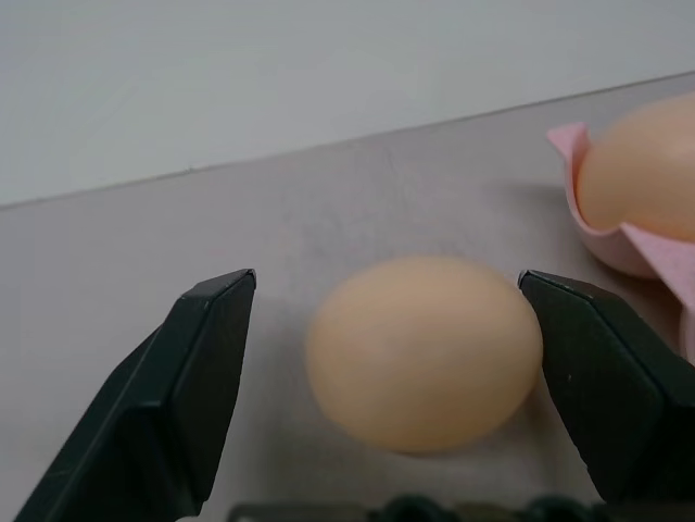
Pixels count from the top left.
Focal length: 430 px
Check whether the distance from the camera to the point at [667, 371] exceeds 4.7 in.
No
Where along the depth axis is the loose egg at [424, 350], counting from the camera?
Somewhere near 2.8 in.
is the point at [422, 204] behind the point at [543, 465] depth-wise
Yes
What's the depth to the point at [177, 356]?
The depth is 2.5 in.
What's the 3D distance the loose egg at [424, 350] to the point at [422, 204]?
2.9 in or so.
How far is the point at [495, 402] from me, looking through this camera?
I'd say 3.0 in.
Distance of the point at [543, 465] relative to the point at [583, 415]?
About 0.8 in, straight-line.
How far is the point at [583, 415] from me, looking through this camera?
2.9 in, roughly.
